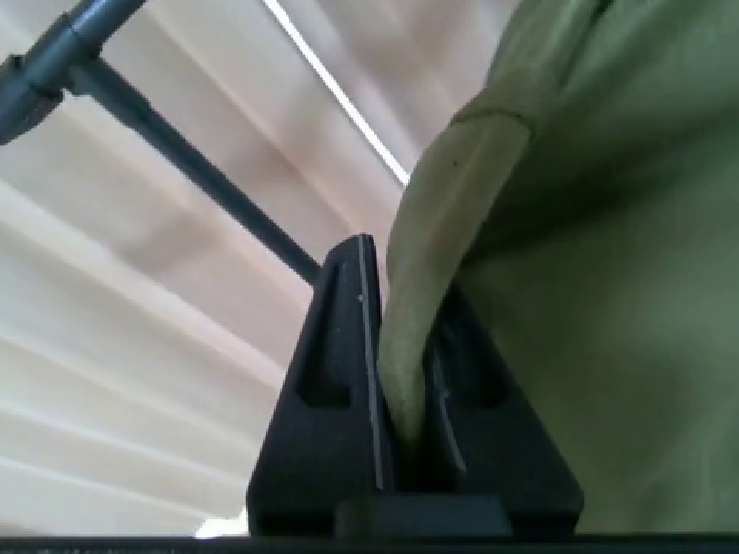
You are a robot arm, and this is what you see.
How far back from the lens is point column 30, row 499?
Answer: 104.3 cm
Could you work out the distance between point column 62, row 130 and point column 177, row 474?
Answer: 85.1 cm
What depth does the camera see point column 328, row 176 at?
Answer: 71.3 cm
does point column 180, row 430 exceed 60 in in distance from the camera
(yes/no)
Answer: no
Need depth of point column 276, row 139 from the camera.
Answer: 65.1 cm
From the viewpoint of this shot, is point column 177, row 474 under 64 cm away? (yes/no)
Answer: no
